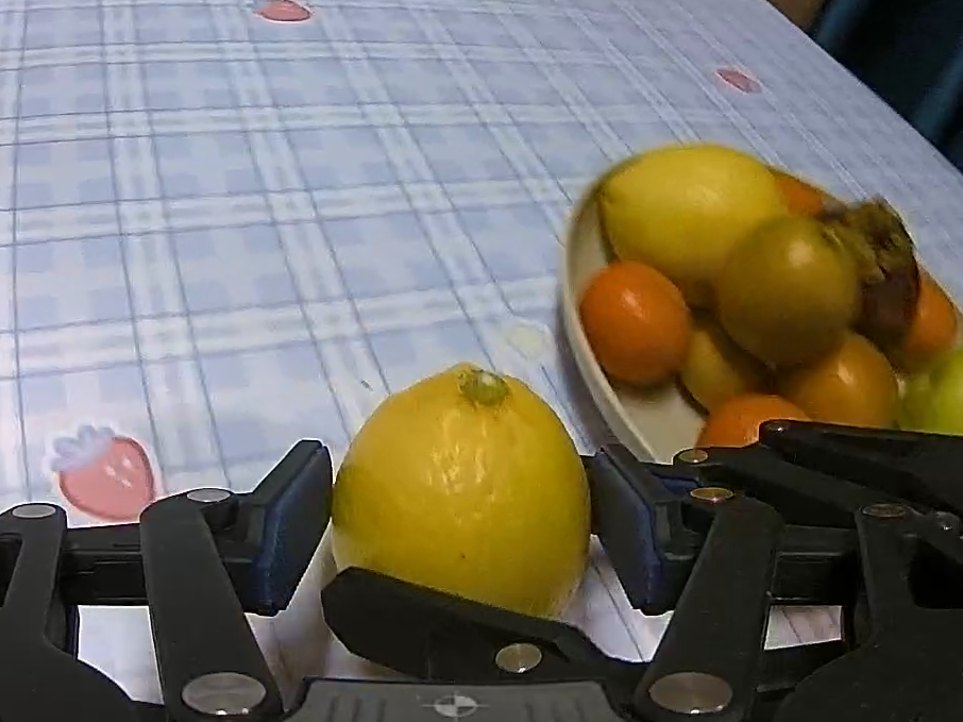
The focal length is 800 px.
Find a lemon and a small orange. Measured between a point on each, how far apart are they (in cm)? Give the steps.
Lemon: pixel (462, 490), depth ≈ 13.0 cm
Small orange: pixel (634, 313), depth ≈ 22.3 cm
Offset across the image ≈ 5.5 cm
Depth offset = 22.3 − 13.0 = 9.3 cm
Total distance = √(offset across the image² + depth offset²) = √(5.5² + 9.3²) = 10.8 cm
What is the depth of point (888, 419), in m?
0.212
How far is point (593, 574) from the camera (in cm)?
18.7
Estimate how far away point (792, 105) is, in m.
0.439
